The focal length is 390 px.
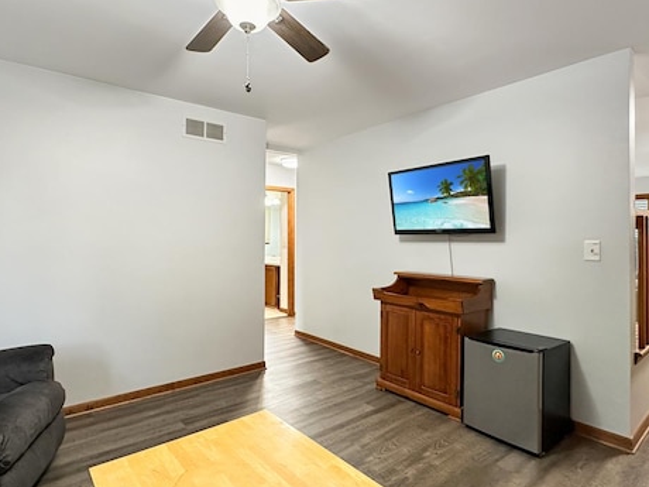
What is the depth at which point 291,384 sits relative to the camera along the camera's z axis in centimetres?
351

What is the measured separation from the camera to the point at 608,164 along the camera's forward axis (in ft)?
8.03

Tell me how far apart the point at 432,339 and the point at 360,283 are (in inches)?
54.3

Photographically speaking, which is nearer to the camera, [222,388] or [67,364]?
[67,364]

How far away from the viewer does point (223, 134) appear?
11.8 ft

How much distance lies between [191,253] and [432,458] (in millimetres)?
2428

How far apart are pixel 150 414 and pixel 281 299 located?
389cm

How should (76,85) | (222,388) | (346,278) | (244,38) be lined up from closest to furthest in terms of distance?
(244,38) → (76,85) → (222,388) → (346,278)

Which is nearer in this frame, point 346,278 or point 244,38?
point 244,38

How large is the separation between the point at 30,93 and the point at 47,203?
0.78m

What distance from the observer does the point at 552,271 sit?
275 cm

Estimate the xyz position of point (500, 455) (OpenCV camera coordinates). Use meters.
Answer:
(1.06, 1.26, 2.42)

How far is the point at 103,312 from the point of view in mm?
3024

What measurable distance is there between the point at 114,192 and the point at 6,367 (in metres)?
1.38

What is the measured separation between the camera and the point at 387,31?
2140 mm

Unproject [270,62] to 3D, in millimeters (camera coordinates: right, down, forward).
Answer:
(-366, -1217, 2533)

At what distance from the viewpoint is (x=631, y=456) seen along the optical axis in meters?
2.41

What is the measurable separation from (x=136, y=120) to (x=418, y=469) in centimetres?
319

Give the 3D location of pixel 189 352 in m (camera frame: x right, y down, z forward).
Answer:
(-1.19, 0.94, 3.46)

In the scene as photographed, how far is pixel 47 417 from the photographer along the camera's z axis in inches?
81.2

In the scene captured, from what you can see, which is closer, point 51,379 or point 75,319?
point 51,379

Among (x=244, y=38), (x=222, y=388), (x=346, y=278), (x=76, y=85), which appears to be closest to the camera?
(x=244, y=38)

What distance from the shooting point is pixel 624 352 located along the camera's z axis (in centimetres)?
244
